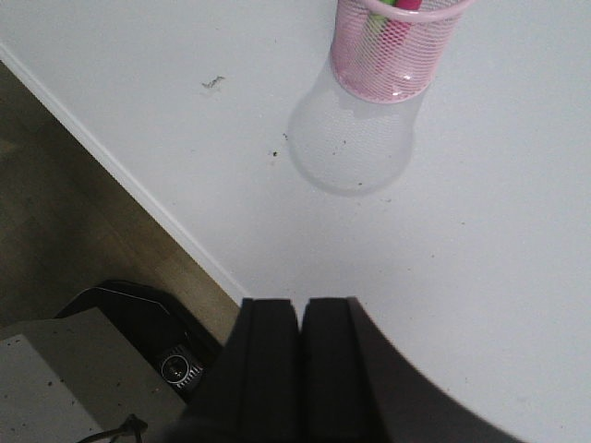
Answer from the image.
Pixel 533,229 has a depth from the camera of 12 inches.
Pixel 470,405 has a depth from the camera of 11 inches.
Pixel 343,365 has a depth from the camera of 4 inches.
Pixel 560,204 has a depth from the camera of 12 inches.
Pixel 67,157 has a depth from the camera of 45 inches.
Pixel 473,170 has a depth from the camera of 13 inches.
